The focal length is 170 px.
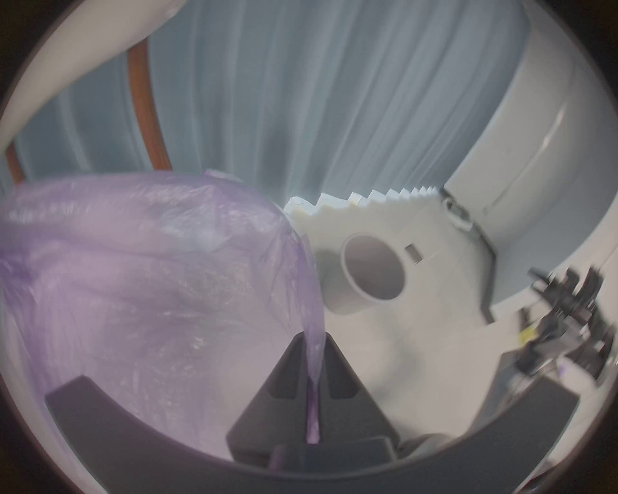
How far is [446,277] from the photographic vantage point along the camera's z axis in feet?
2.899

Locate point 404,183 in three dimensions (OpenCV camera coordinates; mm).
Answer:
(702, -472, 1078)

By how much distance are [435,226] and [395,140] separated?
35.04 inches

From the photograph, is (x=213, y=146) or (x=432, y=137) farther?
(x=432, y=137)

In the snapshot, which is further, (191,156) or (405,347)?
(405,347)

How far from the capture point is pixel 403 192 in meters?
1.228

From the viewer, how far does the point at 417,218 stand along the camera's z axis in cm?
116.0

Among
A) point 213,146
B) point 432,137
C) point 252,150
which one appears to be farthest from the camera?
point 432,137

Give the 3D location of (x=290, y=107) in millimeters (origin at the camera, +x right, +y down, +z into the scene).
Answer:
(-49, -378, 368)

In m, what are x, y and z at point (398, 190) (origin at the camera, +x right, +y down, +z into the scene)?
(0.684, -0.428, 1.134)

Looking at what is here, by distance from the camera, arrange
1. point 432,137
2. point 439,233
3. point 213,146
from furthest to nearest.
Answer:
point 439,233
point 432,137
point 213,146

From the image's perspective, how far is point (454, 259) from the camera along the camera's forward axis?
103.0cm

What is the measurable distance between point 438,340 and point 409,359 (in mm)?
232

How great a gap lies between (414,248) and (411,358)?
0.645 m

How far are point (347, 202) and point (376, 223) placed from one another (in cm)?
22.0

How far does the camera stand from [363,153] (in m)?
0.669

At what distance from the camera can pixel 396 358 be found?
21.40 inches

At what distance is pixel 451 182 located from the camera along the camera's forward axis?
1471mm

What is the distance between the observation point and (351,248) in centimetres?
50.7

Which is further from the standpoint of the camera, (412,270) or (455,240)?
(455,240)

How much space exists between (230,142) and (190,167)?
150 millimetres

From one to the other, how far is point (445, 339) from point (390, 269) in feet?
2.093

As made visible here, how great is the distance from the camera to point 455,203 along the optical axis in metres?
1.478
